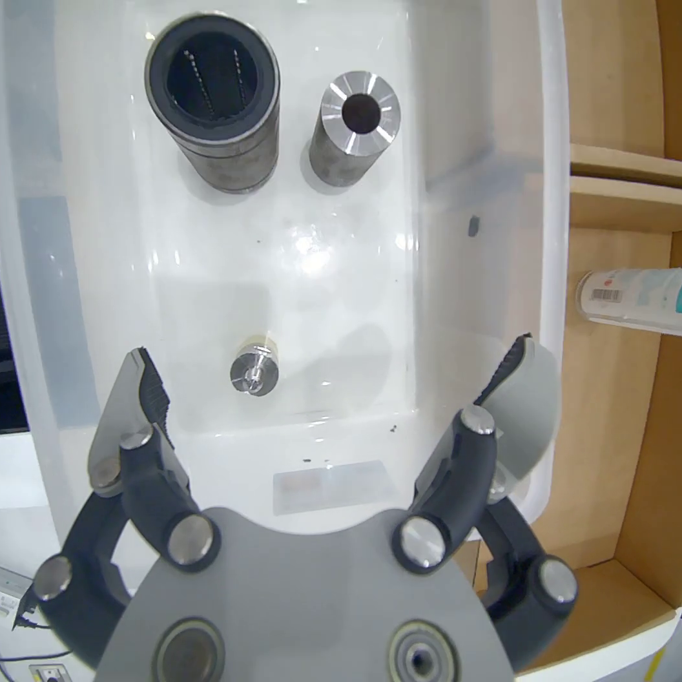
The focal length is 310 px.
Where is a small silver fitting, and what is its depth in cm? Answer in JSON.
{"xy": [254, 372], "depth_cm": 15.2}
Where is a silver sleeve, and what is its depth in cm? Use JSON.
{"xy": [357, 129], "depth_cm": 15.2}
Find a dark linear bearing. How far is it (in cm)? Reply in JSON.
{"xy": [212, 97], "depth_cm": 15.3}
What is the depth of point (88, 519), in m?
0.075
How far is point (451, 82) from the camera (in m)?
0.155
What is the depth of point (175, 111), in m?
0.115
